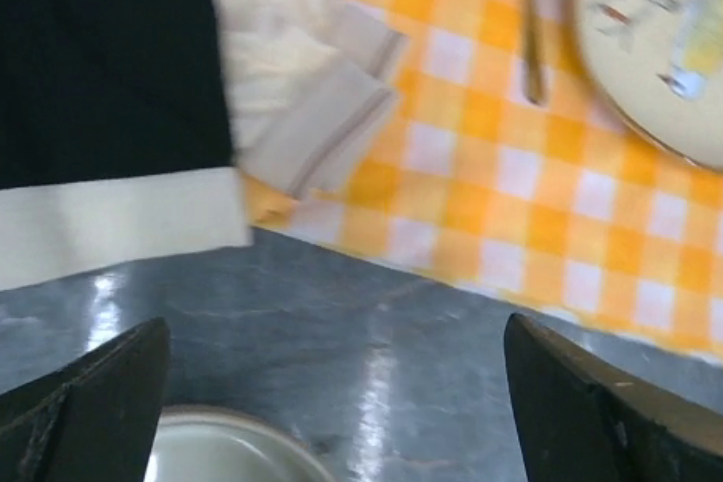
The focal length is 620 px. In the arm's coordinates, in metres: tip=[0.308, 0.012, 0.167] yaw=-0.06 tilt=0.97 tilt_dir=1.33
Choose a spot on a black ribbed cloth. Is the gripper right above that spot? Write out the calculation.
Black ribbed cloth: at (24, 49)
Going straight down, the gripper lands at: (261, 314)
Offset right in the image ≈ -0.092 m
Offset up in the image ≈ 0.097 m
Image right, in the arm's axes = (cos(yaw), sin(yaw)) = (cos(-0.06), sin(-0.06)) = (0.998, -0.060)
Image up, in the arm's axes = (-sin(yaw), cos(yaw)) = (0.060, 0.998)
Move = offset right × image right + offset up × image up = -0.092 × (0.998, -0.060) + 0.097 × (0.060, 0.998) = (-0.086, 0.102) m
Goal = tip + move = (0.308, 0.012) + (-0.086, 0.102) = (0.222, 0.114) m
Length of the move = √((-0.086)² + 0.102²) = 0.133 m
Lined up (within 0.02 m)? 0.133 ≥ 0.02, so no
